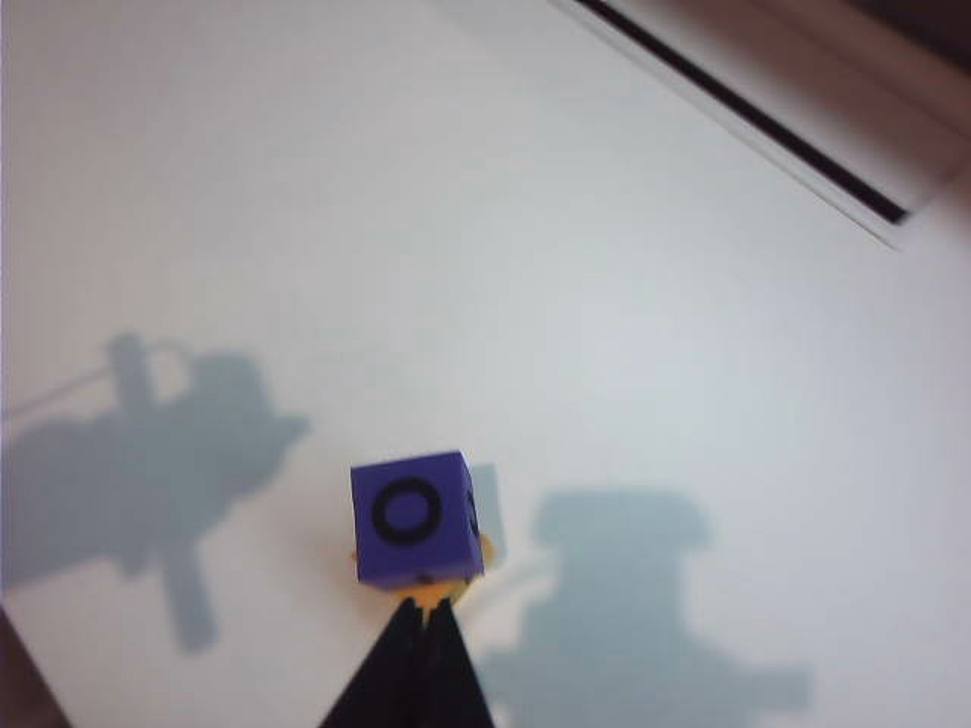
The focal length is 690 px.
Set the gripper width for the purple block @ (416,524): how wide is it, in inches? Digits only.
2.0
